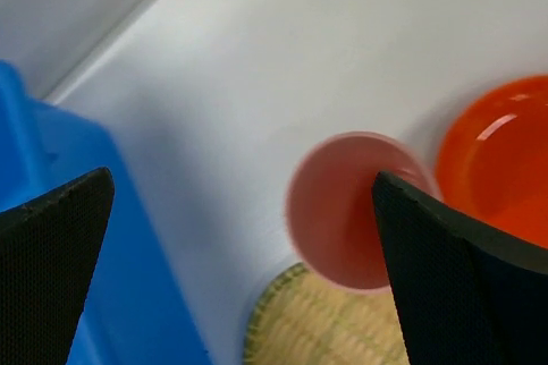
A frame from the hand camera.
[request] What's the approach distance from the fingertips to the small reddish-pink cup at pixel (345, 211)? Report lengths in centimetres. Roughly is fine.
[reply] 8
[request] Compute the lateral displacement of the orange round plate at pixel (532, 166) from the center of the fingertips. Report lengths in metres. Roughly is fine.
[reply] right: 0.20
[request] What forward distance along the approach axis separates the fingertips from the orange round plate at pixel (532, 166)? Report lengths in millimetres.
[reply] 97
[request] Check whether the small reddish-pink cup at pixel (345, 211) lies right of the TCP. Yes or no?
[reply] yes
